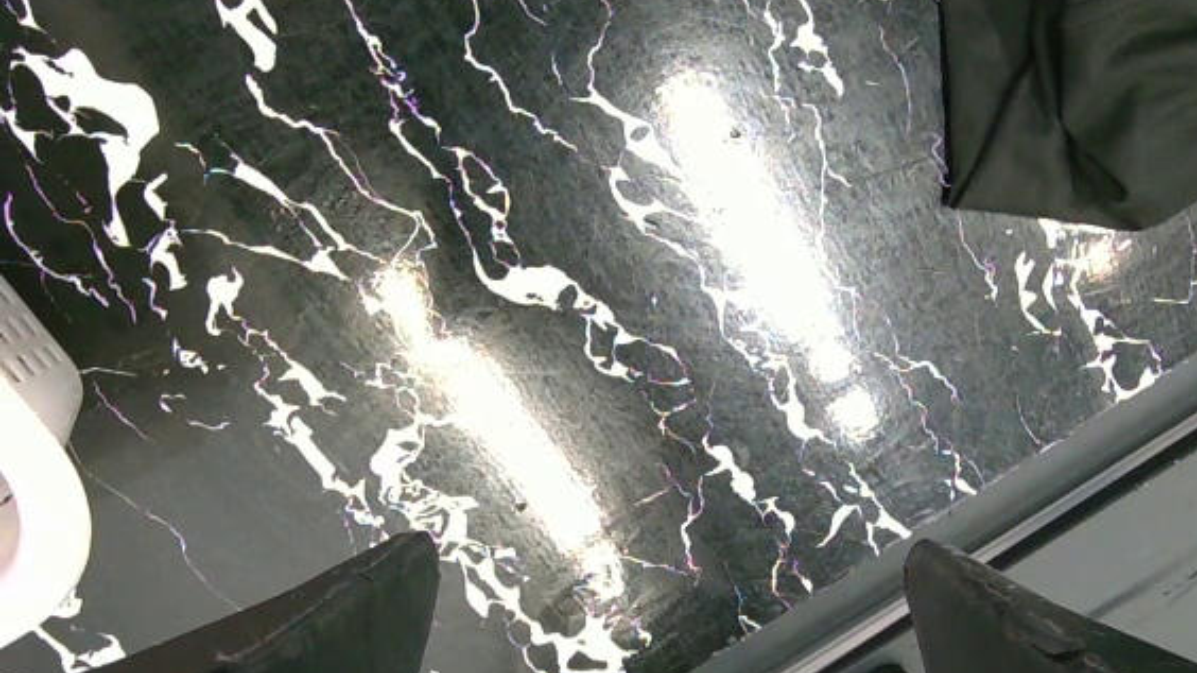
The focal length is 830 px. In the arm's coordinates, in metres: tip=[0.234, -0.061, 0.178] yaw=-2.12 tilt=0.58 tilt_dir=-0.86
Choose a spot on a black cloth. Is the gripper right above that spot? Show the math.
Black cloth: at (1130, 73)
Where the gripper would land: (587, 366)
Error right in the image ≈ 0.173 m
Error up in the image ≈ 0.101 m
Image right, in the arm's axes = (cos(yaw), sin(yaw)) = (cos(-2.12), sin(-2.12)) = (-0.522, -0.853)
Image up, in the arm's axes = (-sin(yaw), cos(yaw)) = (0.853, -0.522)
Move = error right × image right + error up × image up = 0.173 × (-0.522, -0.853) + 0.101 × (0.853, -0.522) = (-0.004, -0.200) m
Target = tip + move = (0.234, -0.061) + (-0.004, -0.200) = (0.230, -0.261) m
Distance to move = √((-0.004)² + (-0.200)²) = 0.200 m
Lined up (within 0.02 m)? 0.200 ≥ 0.02, so no
